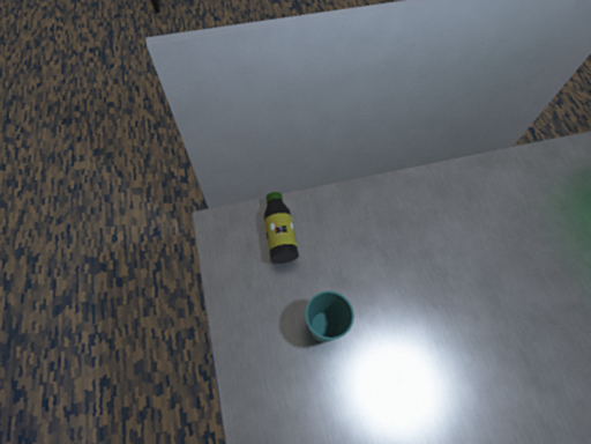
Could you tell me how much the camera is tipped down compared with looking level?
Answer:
63 deg
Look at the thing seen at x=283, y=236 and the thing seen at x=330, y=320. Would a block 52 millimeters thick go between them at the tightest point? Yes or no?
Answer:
yes
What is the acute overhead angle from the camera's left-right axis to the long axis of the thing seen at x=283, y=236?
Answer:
80 deg
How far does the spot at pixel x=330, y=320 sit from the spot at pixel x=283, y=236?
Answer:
158 millimeters
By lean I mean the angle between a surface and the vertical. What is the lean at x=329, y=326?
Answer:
90 deg
